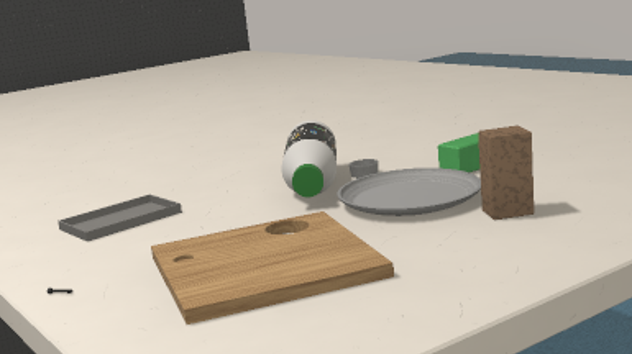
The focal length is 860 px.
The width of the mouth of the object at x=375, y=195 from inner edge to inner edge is 13 cm.
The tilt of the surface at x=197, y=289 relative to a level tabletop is 0°.
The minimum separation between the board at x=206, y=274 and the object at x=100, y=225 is 10 cm.
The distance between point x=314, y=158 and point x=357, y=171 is 9 cm.
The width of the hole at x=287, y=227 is 4 cm.
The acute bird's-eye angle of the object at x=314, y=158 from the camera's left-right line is 89°.
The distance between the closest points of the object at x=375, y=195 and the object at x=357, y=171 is 3 cm.
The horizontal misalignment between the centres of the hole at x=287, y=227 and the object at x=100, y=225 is 20 cm.
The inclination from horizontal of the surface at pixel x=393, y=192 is 1°.
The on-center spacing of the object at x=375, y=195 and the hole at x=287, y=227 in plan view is 14 cm.
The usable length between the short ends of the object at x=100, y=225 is 10 cm.
